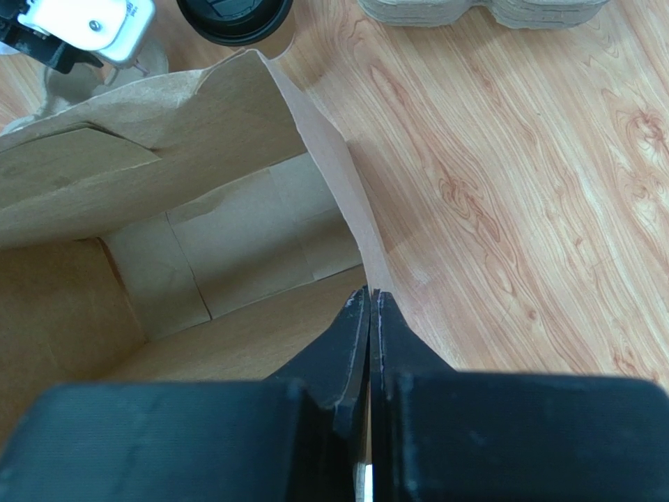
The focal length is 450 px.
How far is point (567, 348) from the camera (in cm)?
44.5
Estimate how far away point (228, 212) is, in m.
0.42
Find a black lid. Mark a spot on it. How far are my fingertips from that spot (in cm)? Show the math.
Where the fingertips would meet: pixel (367, 301), depth ≈ 14.9 cm
Black lid: pixel (234, 21), depth ≈ 32.5 cm
Ahead = object depth - fingertip depth = 32.5 - 14.9 = 17.6 cm
Right of the fingertips ≈ -9.8 cm
Down from the fingertips ≈ -18.3 cm
Distance = √(ahead² + right² + down²) = √(17.6² + (-9.8)² + (-18.3)²) = 27.2 cm
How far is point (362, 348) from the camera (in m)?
0.10
